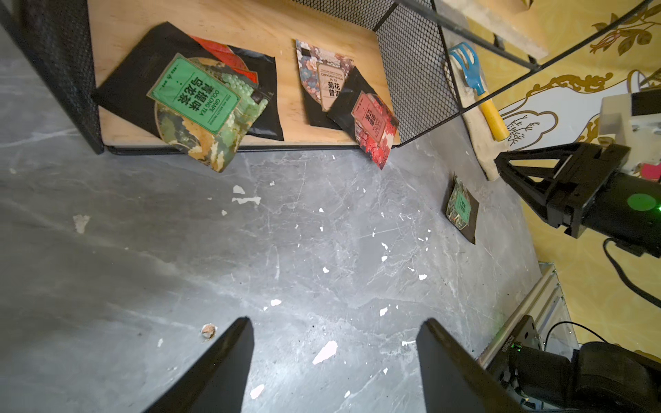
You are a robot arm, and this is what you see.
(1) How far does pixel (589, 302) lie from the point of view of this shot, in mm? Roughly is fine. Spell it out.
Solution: five hundred nineteen millimetres
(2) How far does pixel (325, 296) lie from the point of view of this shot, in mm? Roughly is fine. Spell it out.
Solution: two hundred twenty-two millimetres
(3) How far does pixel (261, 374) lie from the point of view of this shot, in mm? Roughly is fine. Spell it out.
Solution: one hundred eighty-one millimetres
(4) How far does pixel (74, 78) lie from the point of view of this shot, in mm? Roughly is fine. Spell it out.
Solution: one hundred twenty-seven millimetres
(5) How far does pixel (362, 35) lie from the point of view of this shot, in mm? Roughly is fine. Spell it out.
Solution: three hundred five millimetres
